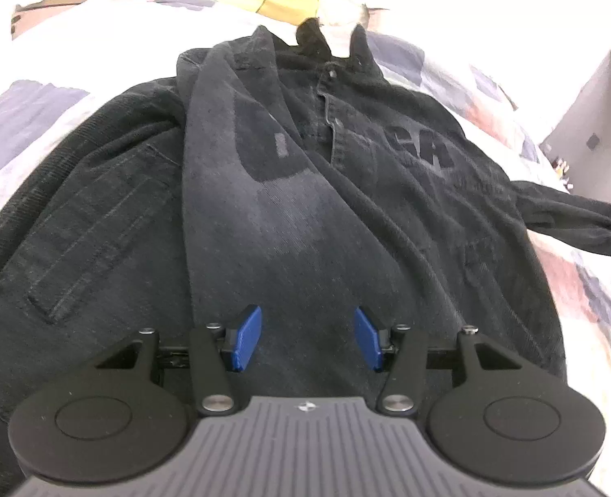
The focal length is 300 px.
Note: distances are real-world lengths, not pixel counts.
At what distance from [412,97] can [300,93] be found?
196 mm

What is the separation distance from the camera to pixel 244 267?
17.2 centimetres

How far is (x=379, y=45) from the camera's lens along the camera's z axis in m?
0.651

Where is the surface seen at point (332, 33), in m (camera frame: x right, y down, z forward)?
(0.067, -0.551, 0.649)

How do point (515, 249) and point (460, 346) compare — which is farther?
point (515, 249)

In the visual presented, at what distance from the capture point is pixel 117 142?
0.217 metres

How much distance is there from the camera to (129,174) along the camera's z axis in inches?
8.24

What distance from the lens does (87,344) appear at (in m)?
0.131

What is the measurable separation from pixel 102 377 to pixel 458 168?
0.407m

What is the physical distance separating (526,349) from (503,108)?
2.919 ft

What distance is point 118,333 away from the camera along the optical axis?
0.147 m

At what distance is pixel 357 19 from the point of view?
836 mm

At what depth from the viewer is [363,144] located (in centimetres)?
31.3

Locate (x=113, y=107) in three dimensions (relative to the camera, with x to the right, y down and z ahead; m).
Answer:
(-0.175, -0.127, 0.218)

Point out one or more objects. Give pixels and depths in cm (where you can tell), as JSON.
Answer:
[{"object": "patchwork quilt", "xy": [37, 115]}, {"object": "black denim jacket", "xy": [309, 197], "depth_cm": 20.4}]

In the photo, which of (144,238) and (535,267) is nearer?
(144,238)

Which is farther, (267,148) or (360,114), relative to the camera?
(360,114)

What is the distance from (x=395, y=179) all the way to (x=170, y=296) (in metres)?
0.239
